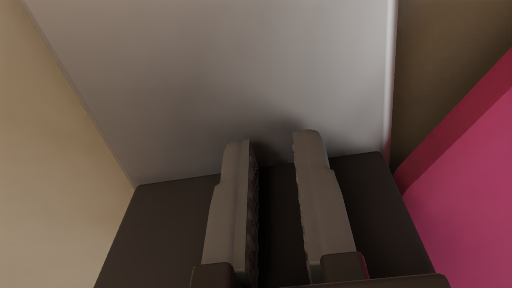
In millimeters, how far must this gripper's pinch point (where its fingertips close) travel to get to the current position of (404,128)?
66

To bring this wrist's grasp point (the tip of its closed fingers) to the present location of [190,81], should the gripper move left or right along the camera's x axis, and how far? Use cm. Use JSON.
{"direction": "left", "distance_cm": 3.1}

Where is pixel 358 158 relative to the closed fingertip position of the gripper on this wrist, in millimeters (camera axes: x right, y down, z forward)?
(34, 3, 3)

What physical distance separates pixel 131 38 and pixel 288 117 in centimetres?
6.2

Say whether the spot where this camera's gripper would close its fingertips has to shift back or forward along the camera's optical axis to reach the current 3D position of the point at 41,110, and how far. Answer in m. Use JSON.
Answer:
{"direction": "forward", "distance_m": 0.018}

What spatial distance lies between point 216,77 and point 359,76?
5.1 cm

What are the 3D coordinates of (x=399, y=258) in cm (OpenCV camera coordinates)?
(4.2, 3.4, 9.7)

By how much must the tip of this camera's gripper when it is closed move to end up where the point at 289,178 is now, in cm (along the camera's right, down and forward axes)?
(0.6, 1.1, 0.2)

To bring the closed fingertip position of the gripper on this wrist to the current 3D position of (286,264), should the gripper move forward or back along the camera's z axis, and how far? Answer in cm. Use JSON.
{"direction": "back", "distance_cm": 2.8}

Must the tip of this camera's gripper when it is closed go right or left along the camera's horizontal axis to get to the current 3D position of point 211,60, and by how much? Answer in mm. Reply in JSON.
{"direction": "left", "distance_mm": 23}

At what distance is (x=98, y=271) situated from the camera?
0.756 ft

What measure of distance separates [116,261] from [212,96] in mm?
69

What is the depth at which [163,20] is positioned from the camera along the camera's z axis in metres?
0.105

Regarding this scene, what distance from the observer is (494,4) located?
11.8 cm

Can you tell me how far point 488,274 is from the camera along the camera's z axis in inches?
5.94

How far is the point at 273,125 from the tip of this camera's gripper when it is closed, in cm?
1.0

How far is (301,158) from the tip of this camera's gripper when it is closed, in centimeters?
2.1

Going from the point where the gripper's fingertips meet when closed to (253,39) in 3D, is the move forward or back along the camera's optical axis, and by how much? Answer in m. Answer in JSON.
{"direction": "back", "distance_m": 0.022}

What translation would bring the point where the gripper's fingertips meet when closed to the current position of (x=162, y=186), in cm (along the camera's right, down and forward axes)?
(-4.9, 1.6, 1.4)

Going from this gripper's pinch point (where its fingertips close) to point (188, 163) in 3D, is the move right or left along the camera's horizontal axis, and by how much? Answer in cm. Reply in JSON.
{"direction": "left", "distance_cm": 3.7}
